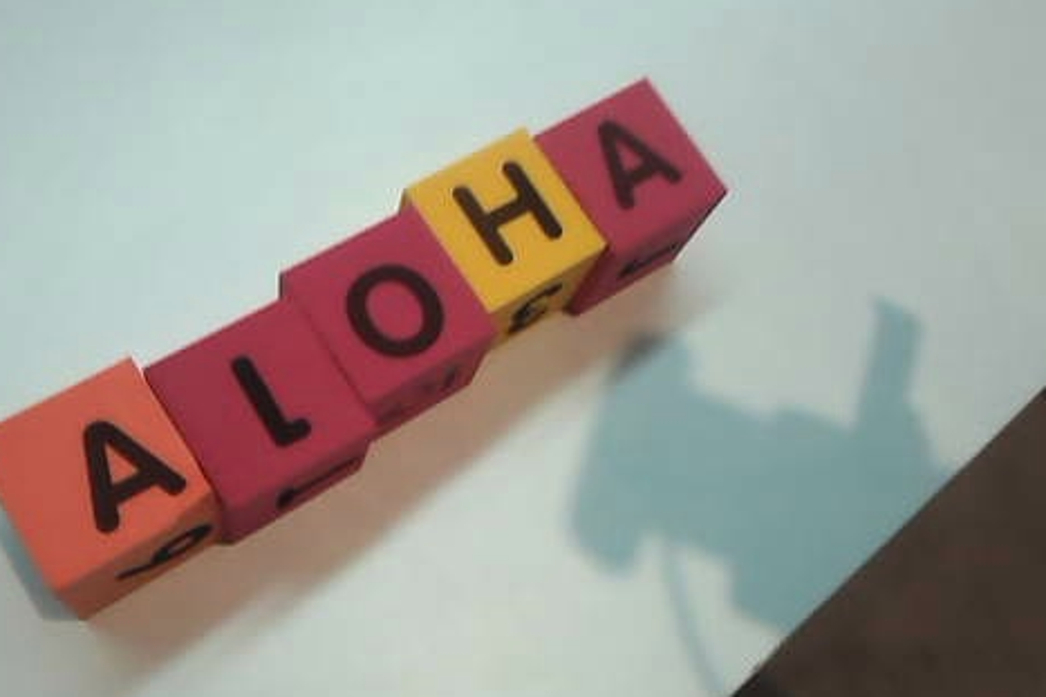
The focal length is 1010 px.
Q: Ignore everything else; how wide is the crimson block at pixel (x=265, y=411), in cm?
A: Probably around 4.9 cm.
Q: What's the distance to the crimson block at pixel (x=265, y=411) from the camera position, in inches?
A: Its depth is about 11.8 in.
